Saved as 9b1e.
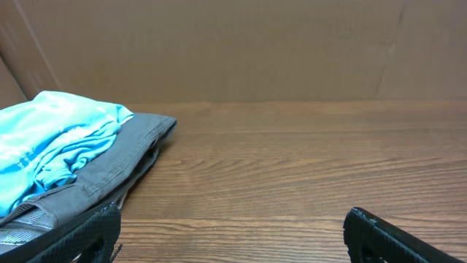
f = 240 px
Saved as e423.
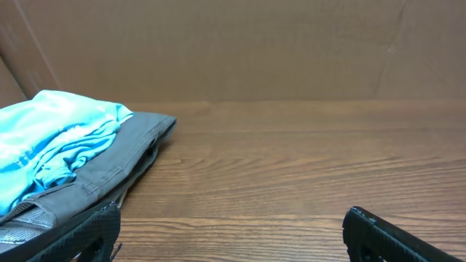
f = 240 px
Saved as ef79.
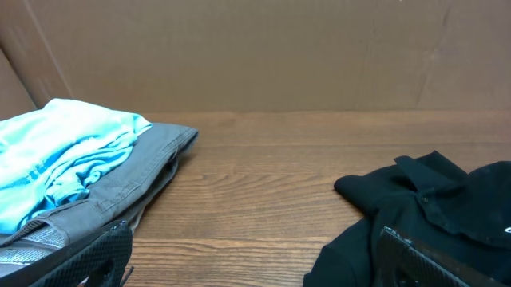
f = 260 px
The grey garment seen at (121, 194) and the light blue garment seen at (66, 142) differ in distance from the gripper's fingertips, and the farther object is the light blue garment.
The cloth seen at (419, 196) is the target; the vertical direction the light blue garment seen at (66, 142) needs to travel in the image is down.
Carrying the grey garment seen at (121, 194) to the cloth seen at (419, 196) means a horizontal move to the right in the frame.
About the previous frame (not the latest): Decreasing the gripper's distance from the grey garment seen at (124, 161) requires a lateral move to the left.
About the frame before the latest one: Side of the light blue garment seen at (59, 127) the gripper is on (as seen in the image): right
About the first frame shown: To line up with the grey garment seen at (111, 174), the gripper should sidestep left.
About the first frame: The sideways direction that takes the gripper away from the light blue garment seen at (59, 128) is right.
